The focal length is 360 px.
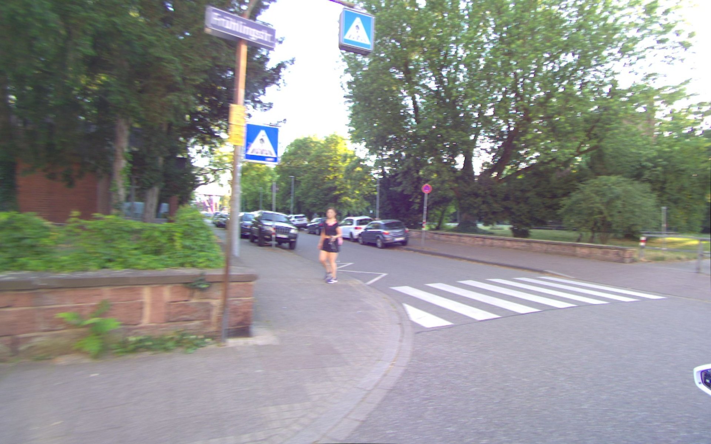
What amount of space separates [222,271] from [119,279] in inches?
37.8

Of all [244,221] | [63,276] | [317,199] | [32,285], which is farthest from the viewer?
[317,199]

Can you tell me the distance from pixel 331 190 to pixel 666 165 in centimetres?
3096

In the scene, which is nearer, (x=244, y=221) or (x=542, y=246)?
(x=542, y=246)

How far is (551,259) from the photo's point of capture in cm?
1322

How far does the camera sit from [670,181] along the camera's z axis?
2025cm

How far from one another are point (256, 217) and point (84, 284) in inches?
582

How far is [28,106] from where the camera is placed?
8211 mm

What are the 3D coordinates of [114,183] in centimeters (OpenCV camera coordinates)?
(-669, -108, 1002)

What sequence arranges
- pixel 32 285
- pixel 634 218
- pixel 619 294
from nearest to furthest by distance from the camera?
pixel 32 285, pixel 619 294, pixel 634 218

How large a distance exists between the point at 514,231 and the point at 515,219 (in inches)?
39.8

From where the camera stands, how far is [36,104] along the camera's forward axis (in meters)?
8.38

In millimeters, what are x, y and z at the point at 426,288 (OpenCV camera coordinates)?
(1545, 1396, 8313)

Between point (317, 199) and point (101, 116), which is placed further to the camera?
point (317, 199)

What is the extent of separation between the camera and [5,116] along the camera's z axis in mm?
9005

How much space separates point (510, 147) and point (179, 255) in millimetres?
23278

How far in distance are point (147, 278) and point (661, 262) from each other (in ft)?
49.5

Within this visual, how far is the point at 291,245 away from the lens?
1776 cm

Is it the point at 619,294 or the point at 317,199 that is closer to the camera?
the point at 619,294

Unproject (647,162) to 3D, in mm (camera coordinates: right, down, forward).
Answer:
(16485, -3383, 20754)

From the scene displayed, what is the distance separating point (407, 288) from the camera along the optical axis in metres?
8.28

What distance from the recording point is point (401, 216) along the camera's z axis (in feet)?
98.5

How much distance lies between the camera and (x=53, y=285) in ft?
11.0
